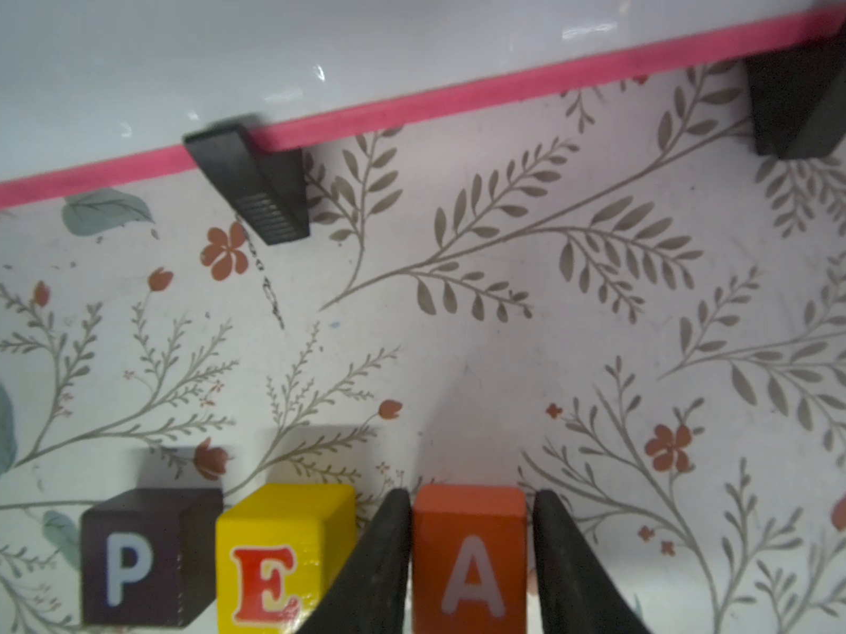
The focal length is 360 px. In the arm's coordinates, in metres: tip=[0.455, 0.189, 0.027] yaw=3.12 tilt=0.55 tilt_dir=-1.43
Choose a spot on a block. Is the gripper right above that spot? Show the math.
Block: at (467, 520)
Going straight down, the gripper lands at: (473, 515)
Gap right in the image ≈ -0.001 m
Gap up in the image ≈ 0.002 m
Image right, in the arm's axes = (cos(yaw), sin(yaw)) = (cos(3.12), sin(3.12)) = (-1.000, 0.022)
Image up, in the arm's axes = (-sin(yaw), cos(yaw)) = (-0.022, -1.000)
Move = gap right × image right + gap up × image up = -0.001 × (-1.000, 0.022) + 0.002 × (-0.022, -1.000) = (0.001, -0.002) m
New position = tip + move = (0.455, 0.189) + (0.001, -0.002) = (0.456, 0.187) m
Distance to move = √(0.001² + (-0.002)²) = 0.002 m
Lined up (within 0.02 m)? 0.002 < 0.02, so yes
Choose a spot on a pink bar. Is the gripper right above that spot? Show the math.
Pink bar: at (784, 31)
Going straight down, the gripper lands at: (473, 515)
Gap right in the image ≈ 0.070 m
Gap up in the image ≈ 0.108 m
Image right, in the arm's axes = (cos(yaw), sin(yaw)) = (cos(3.12), sin(3.12)) = (-1.000, 0.022)
Image up, in the arm's axes = (-sin(yaw), cos(yaw)) = (-0.022, -1.000)
Move = gap right × image right + gap up × image up = 0.070 × (-1.000, 0.022) + 0.108 × (-0.022, -1.000) = (-0.072, -0.106) m
New position = tip + move = (0.455, 0.189) + (-0.072, -0.106) = (0.383, 0.083) m
Distance to move = √((-0.072)² + (-0.106)²) = 0.128 m
Lined up (within 0.02 m)? 0.128 ≥ 0.02, so no
